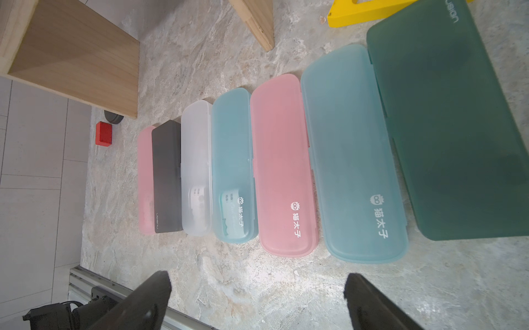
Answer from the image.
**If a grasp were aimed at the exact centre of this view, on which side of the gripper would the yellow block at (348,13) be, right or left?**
right

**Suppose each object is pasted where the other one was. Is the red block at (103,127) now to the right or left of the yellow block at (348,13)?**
right

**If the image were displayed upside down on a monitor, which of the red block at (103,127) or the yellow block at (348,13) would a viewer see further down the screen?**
the yellow block

